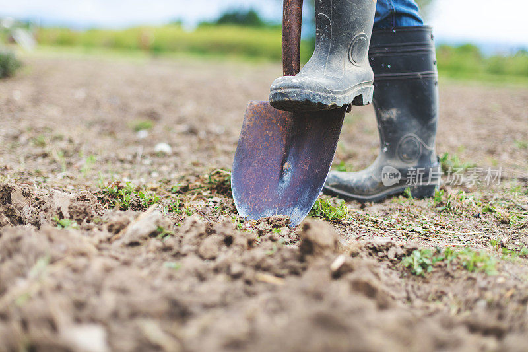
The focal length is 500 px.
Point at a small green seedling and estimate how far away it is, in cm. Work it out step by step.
Location: (329, 210)
Endpoints: (311, 209), (348, 212)
Size in the image = sqrt((348 - 311)^2 + (212 - 209)^2) = 37 px
Real size ≈ 7.3 cm
Distance from the camera = focal length * real size / size in the image = 500 * 7.3 / 37 = 98.6 cm
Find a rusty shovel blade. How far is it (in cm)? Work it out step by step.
Location: (282, 160)
Endpoints: (248, 218), (313, 112)
Size in the image = sqrt((313 - 248)^2 + (218 - 112)^2) = 124 px
Real size ≈ 25.5 cm
Distance from the camera = focal length * real size / size in the image = 500 * 25.5 / 124 = 102.8 cm
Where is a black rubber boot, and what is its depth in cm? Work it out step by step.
Location: (398, 119)
Endpoints: (385, 197), (414, 27)
Size in the image = sqrt((414 - 385)^2 + (197 - 27)^2) = 172 px
Real size ≈ 39.0 cm
Distance from the camera = focal length * real size / size in the image = 500 * 39.0 / 172 = 113.4 cm
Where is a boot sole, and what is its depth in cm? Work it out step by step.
Location: (385, 195)
Endpoints: (325, 193), (435, 189)
Size in the image = sqrt((435 - 325)^2 + (193 - 189)^2) = 110 px
Real size ≈ 25.3 cm
Distance from the camera = focal length * real size / size in the image = 500 * 25.3 / 110 = 115.0 cm
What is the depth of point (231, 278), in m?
0.716
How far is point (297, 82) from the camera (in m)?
0.918
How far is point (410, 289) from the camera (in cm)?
76.6
